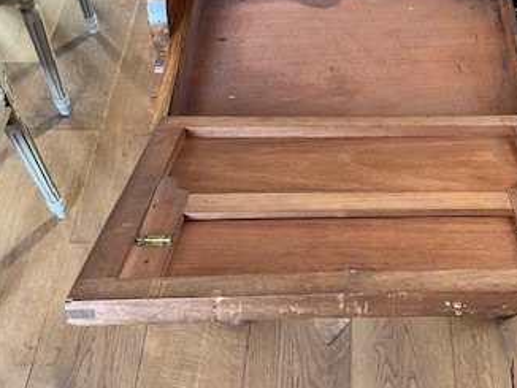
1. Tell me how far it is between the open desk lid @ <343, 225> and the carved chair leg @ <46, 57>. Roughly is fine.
1.0 m
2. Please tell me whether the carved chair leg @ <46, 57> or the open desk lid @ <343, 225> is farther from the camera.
the carved chair leg
